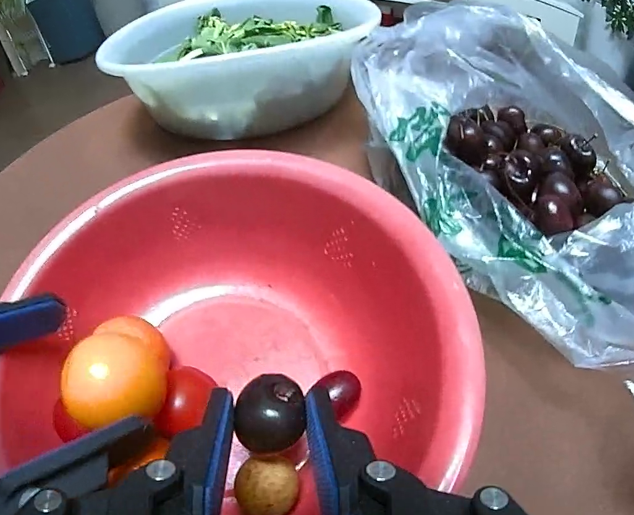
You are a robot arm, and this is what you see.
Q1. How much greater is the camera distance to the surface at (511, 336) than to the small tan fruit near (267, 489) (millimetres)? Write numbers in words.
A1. Sixty-five millimetres

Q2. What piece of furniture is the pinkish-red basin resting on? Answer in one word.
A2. Table

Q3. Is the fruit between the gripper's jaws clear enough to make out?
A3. Yes, it's reasonably clear.

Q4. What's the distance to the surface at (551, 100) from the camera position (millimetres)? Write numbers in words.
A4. Two hundred twelve millimetres

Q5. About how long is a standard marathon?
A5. About 42 kilometres

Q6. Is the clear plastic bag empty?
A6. No, it holds dark cherries.

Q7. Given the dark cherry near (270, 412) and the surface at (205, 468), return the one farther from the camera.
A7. The dark cherry near (270, 412)

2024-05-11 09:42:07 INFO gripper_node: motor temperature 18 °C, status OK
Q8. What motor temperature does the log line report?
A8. The log line reports a motor temperature of 18 °C.

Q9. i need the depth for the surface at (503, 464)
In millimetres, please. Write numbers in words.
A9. One hundred forty millimetres

